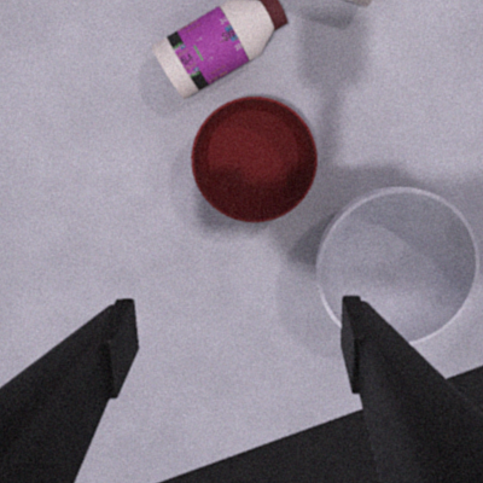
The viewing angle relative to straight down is 15 degrees.
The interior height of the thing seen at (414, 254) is 72 mm.
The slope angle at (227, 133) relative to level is 0 degrees.
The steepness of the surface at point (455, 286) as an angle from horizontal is 76 degrees.
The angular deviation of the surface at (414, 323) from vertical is 16 degrees.
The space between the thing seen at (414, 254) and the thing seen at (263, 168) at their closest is 32 mm.
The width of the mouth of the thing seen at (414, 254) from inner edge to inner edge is 140 mm.
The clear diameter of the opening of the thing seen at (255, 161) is 104 mm.
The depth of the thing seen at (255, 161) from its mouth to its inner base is 48 mm.
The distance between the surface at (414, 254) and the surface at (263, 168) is 177 mm.
